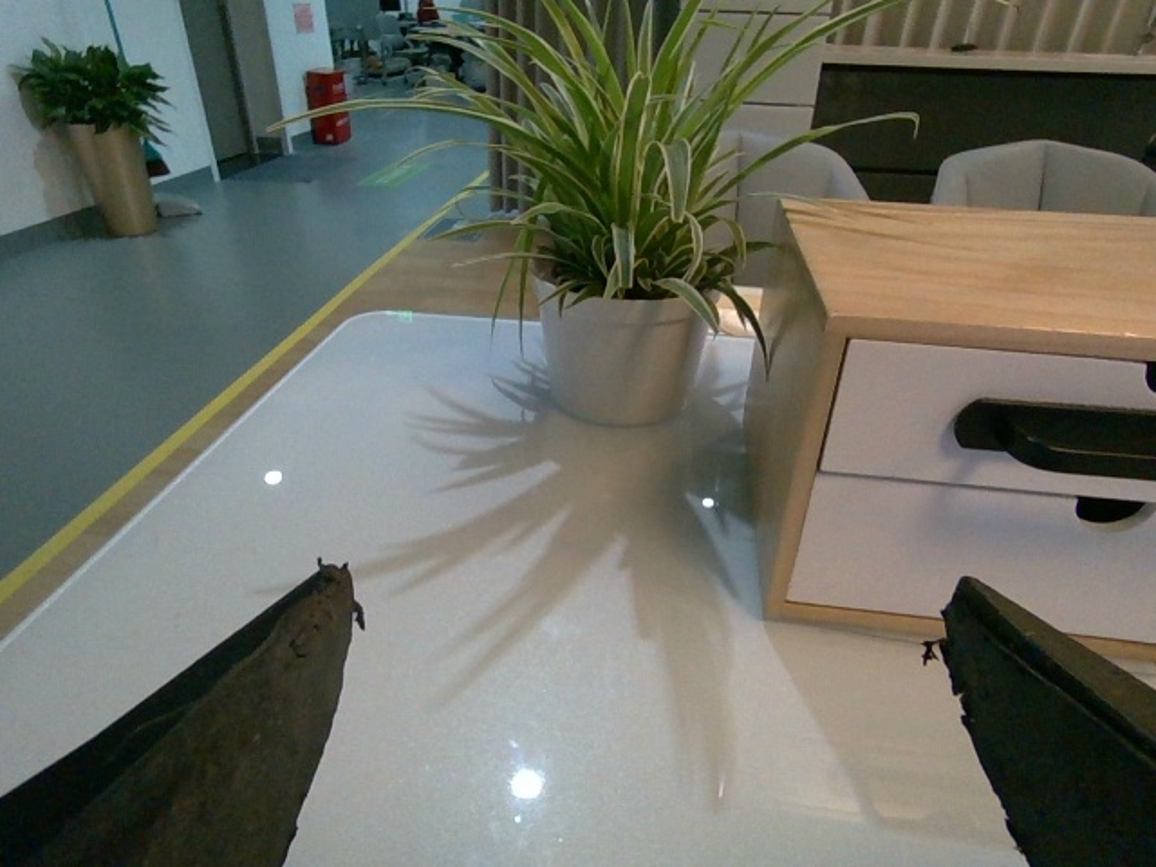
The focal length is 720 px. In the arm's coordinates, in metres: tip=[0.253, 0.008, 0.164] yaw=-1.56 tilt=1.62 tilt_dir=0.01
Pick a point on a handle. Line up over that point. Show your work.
Handle: at (1059, 434)
Spot straight below the gripper: below the image
Offset right in the image ≈ 0.234 m
Offset up in the image ≈ 0.235 m
Image right, in the arm's axes = (cos(yaw), sin(yaw)) = (cos(-1.56), sin(-1.56)) = (0.011, -1.000)
Image up, in the arm's axes = (-sin(yaw), cos(yaw)) = (1.000, 0.011)
Move = offset right × image right + offset up × image up = 0.234 × (0.011, -1.000) + 0.235 × (1.000, 0.011) = (0.238, -0.231) m
New position = tip + move = (0.253, 0.008) + (0.238, -0.231) = (0.491, -0.223) m
Distance to move = √(0.238² + (-0.231)²) = 0.332 m
Lined up before moving (within 0.02 m)? 0.332 ≥ 0.02, so no
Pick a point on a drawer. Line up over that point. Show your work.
Drawer: at (902, 407)
Spot straight below the gripper: below the image
Offset right in the image ≈ 0.165 m
Offset up in the image ≈ 0.261 m
Image right, in the arm's axes = (cos(yaw), sin(yaw)) = (cos(-1.56), sin(-1.56)) = (0.011, -1.000)
Image up, in the arm's axes = (-sin(yaw), cos(yaw)) = (1.000, 0.011)
Move = offset right × image right + offset up × image up = 0.165 × (0.011, -1.000) + 0.261 × (1.000, 0.011) = (0.263, -0.162) m
New position = tip + move = (0.253, 0.008) + (0.263, -0.162) = (0.516, -0.154) m
Distance to move = √(0.263² + (-0.162)²) = 0.309 m
Lined up before moving (within 0.02 m)? 0.309 ≥ 0.02, so no
